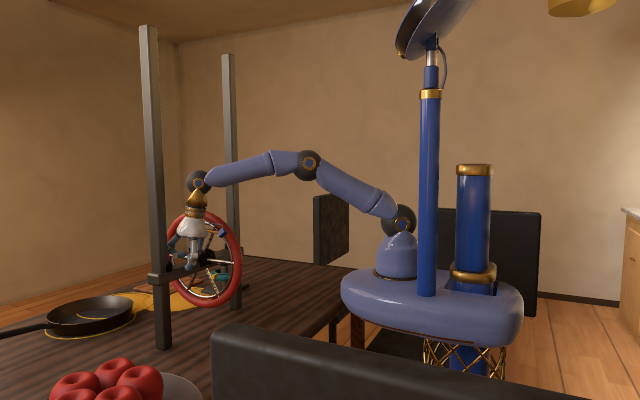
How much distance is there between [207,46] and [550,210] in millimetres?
4300

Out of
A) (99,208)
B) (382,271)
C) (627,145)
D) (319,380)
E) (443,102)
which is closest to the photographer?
(319,380)

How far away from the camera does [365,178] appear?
4303 mm

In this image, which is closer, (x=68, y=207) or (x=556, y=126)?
(x=556, y=126)

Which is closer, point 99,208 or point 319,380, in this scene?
point 319,380

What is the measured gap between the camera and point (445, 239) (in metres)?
1.701

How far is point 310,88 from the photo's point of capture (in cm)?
448.2

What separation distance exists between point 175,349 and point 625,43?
154.67 inches

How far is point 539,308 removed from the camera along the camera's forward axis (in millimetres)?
3415

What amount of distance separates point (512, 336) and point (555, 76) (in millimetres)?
3223

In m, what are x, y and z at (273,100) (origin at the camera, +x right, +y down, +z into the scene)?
(-0.549, -1.174, 4.708)

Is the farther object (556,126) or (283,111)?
(283,111)

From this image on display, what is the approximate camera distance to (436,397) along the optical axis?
15.31 inches

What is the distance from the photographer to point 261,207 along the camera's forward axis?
194.28 inches

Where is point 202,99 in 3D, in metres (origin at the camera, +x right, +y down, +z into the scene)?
(-1.522, -1.302, 5.171)

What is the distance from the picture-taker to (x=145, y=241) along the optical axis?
492.8 cm

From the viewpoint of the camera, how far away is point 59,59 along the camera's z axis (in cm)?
391.8

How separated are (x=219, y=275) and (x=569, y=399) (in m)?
1.426

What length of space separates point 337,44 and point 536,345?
131.92 inches

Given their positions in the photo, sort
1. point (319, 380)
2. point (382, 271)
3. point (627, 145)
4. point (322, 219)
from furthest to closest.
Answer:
point (627, 145) → point (322, 219) → point (382, 271) → point (319, 380)

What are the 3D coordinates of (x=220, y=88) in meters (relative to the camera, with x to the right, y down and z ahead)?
(-1.254, -1.405, 5.028)

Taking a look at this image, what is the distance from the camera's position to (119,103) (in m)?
4.528

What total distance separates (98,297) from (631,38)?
161.04 inches
